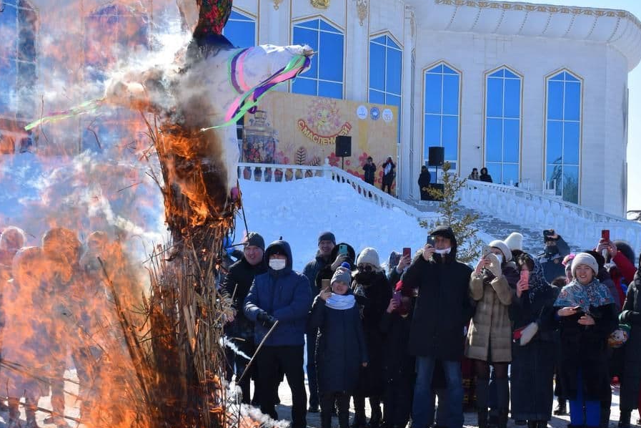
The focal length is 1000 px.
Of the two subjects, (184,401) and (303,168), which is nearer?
(184,401)

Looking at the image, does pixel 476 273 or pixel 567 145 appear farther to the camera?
pixel 567 145

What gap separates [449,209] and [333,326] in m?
8.50

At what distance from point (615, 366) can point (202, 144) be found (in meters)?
5.30

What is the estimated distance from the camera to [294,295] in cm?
813

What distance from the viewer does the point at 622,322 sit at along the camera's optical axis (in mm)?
8151

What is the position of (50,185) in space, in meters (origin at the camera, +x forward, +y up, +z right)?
(4.33, 0.12, -1.15)

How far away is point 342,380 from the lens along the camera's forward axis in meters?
8.19

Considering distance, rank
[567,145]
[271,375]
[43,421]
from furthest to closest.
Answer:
[567,145], [271,375], [43,421]

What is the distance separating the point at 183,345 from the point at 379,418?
507 cm

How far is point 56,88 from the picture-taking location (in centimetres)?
436

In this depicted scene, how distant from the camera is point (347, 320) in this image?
8.37 meters

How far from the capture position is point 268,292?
821 centimetres

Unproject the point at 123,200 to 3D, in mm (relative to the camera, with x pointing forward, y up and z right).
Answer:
(4271, 58, -828)

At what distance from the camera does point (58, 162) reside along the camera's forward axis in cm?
434

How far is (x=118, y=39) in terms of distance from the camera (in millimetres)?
4355

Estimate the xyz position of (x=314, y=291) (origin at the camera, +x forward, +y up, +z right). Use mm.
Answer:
(9823, -760, -56)

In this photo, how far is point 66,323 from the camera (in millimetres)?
4379

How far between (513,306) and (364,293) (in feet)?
4.52

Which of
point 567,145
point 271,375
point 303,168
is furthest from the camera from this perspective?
point 567,145

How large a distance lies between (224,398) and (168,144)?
1067mm

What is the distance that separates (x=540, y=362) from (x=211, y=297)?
469 centimetres

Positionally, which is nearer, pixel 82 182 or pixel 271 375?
pixel 82 182
